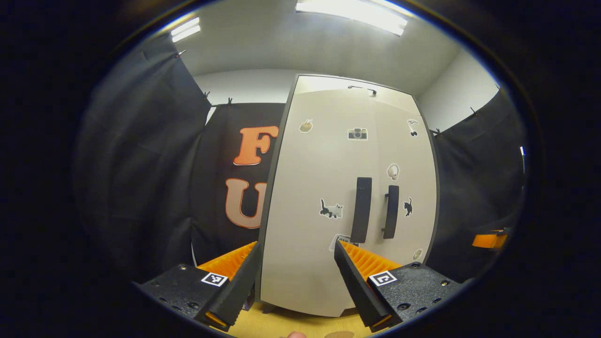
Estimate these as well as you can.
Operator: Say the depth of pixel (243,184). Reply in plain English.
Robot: It's roughly 34 inches from the lens.
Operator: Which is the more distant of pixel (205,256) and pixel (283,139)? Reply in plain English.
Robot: Pixel (205,256) is further away.
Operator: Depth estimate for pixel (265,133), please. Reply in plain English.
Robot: Around 37 inches.
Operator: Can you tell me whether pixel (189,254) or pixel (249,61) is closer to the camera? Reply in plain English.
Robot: Pixel (189,254) is the nearer one.
